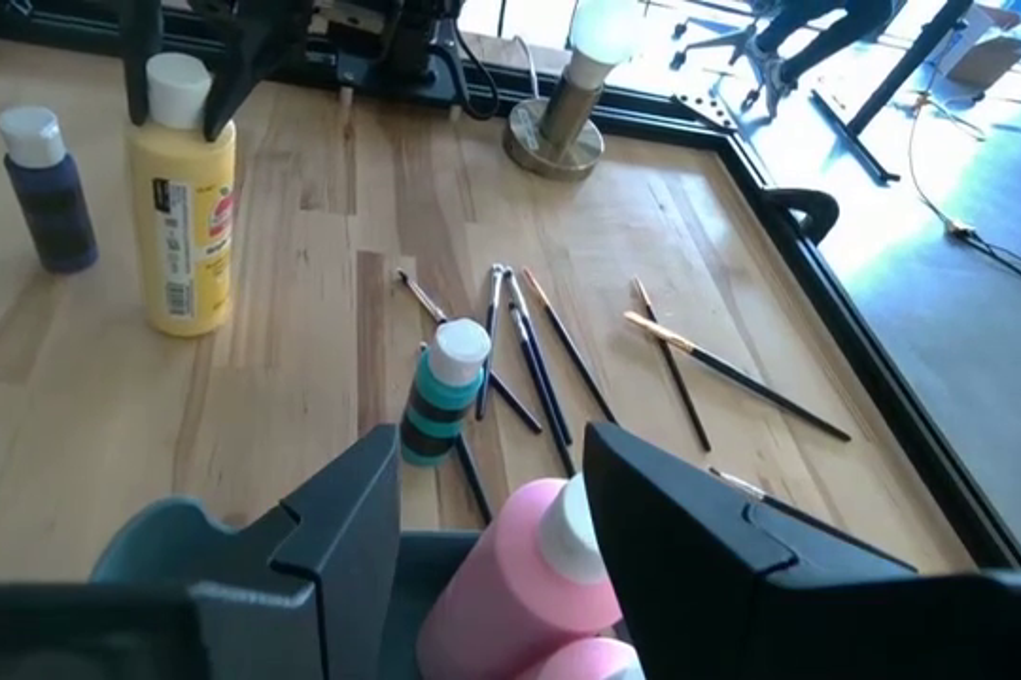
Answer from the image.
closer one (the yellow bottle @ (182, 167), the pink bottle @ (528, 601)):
pink bottle
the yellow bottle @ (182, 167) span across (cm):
4.7
